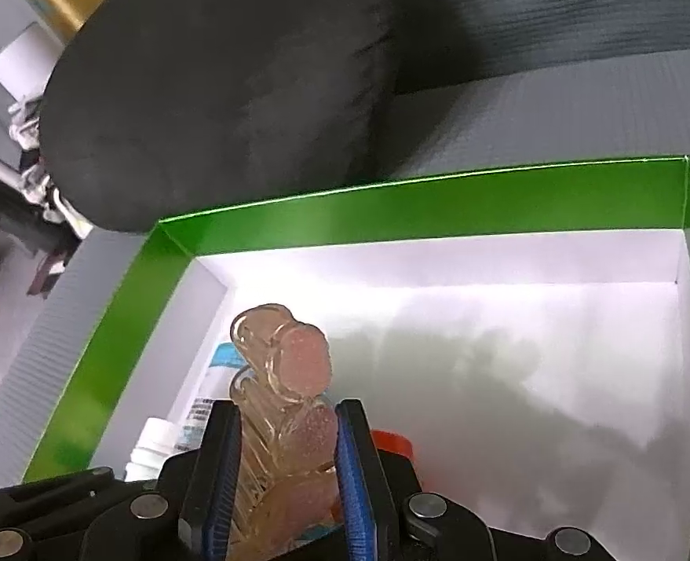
For pixel (431, 343) versus pixel (679, 225), closer to the camera is pixel (679, 225).
The estimated distance from pixel (431, 343) to pixel (5, 72) is 109.1 cm.
In camera coordinates, pixel (380, 331) has a depth of 23.5 cm.
The nearer to the camera, of pixel (326, 207) and pixel (1, 284), is pixel (326, 207).
The distance from the camera to pixel (5, 72) is 80.4 cm.
Going straight from pixel (380, 331) to pixel (17, 199) covers 125.9 cm.
Along the camera's viewing axis, pixel (17, 199) is 108.4 cm out.
